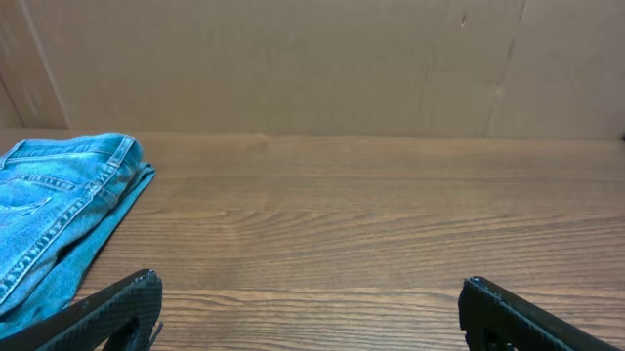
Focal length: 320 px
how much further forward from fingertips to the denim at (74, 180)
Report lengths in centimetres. Approximately 24.4 centimetres.
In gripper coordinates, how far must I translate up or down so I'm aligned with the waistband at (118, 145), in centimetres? Move 6.5 centimetres down.
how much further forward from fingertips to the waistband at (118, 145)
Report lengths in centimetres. Approximately 29.1 centimetres.
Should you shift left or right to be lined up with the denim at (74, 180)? Pretty sure it's left.
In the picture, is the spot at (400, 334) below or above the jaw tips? In the picture, the spot at (400, 334) is below the jaw tips.
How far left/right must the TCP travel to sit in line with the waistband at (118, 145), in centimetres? Maybe 23.9 centimetres to the left.
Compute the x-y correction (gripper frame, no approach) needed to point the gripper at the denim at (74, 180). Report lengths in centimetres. Shift 26.9 centimetres to the left and 8.9 centimetres down.
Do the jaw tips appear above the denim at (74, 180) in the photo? No.
